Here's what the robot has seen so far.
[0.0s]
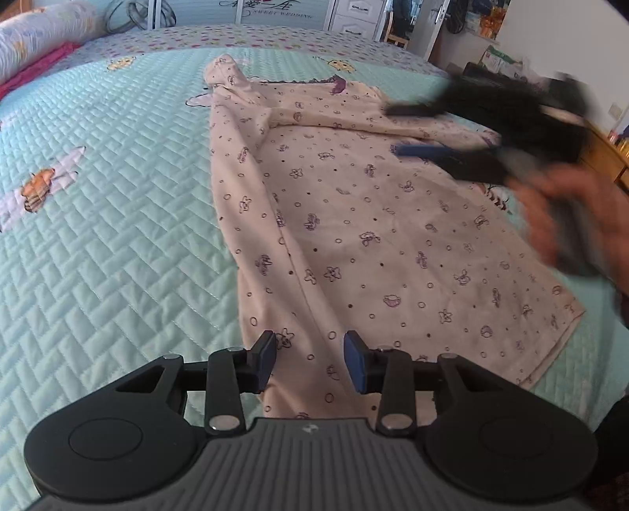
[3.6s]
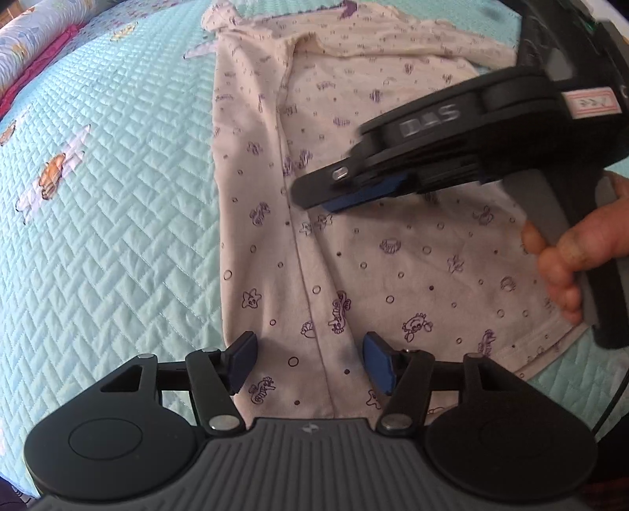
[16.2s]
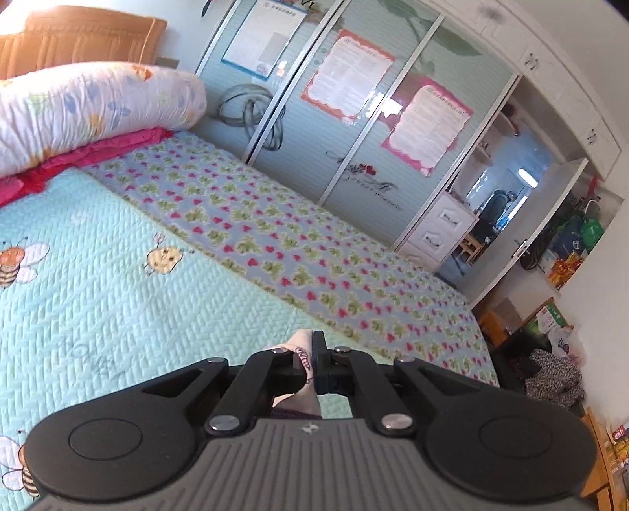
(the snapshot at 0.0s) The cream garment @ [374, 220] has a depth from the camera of 24.9 centimeters.
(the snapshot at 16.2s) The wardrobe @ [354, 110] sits 175.2 centimeters from the camera.
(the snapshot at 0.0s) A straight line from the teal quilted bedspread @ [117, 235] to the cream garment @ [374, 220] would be 21.6 centimeters long.
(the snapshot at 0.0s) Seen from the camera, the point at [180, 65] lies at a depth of 47.3 centimeters.
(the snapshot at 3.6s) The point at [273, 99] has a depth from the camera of 20.7 centimeters.
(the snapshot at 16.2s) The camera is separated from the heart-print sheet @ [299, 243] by 97.2 centimeters.
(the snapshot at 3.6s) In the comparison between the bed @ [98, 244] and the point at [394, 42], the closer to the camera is the bed @ [98, 244].
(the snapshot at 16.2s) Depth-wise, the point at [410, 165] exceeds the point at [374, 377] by 175.6 centimeters.
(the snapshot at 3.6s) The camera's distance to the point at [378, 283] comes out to 15.3 centimeters.
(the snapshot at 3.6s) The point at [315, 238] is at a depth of 16.1 centimeters.
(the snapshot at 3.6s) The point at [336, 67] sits 23.4 centimeters from the camera.
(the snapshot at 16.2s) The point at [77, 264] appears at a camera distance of 46.1 centimeters.
